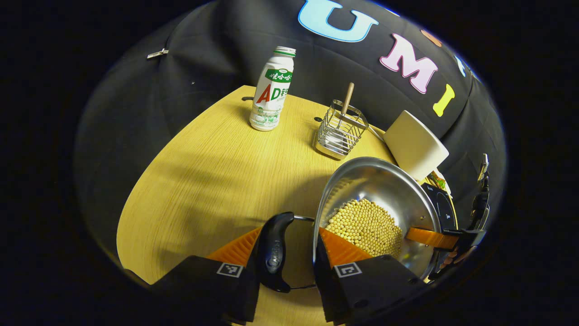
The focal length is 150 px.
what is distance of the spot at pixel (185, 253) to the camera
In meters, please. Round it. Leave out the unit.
0.10
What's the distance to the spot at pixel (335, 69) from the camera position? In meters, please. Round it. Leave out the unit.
0.42
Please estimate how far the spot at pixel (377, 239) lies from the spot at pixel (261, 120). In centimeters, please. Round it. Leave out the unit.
32
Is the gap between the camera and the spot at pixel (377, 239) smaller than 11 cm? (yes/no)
No
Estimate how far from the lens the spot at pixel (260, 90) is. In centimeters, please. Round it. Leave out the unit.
22
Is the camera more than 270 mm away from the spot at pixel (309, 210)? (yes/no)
No
